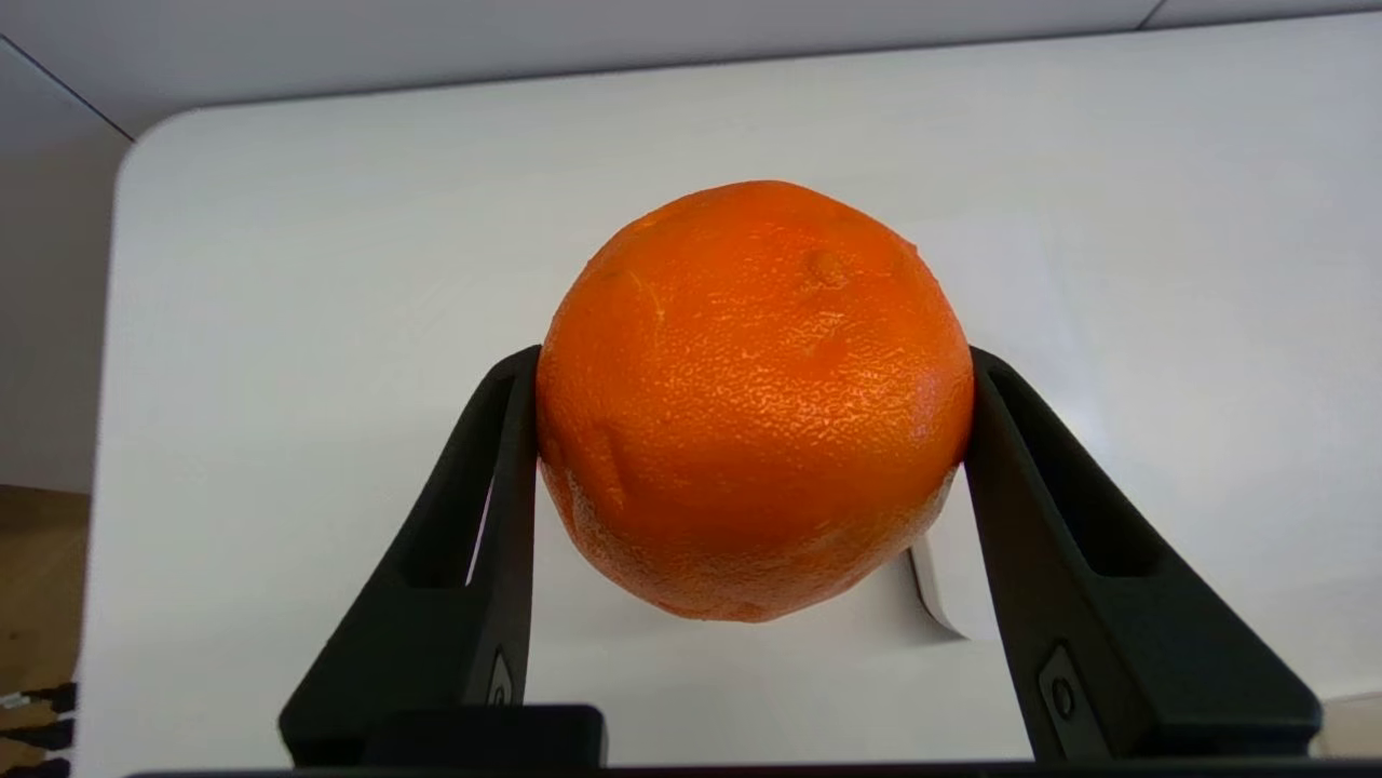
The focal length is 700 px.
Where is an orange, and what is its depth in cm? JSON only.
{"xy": [756, 371], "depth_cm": 8.9}
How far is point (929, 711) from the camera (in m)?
0.21
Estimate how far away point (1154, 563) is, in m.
0.08
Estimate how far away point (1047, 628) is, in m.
0.09
